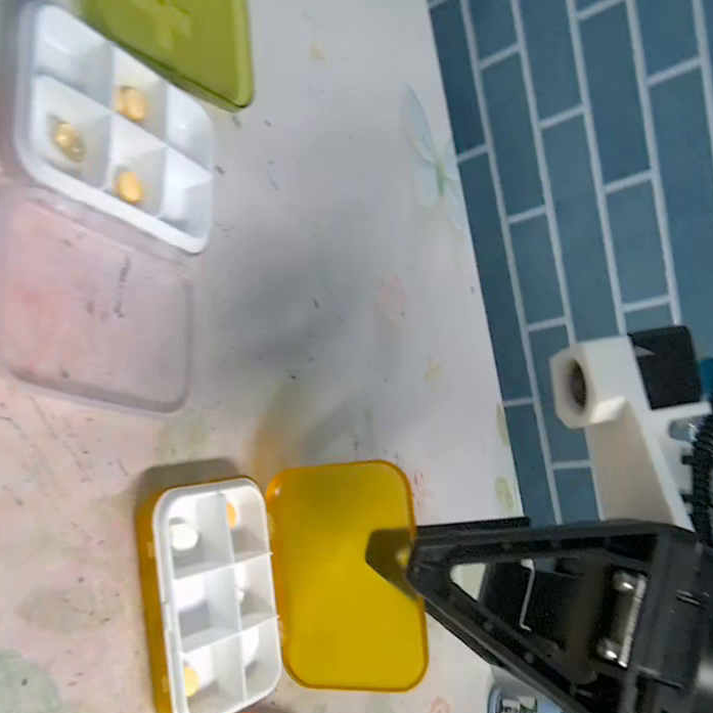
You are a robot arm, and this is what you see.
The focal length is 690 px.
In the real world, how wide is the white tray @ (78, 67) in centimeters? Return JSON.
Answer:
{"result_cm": 8.6}
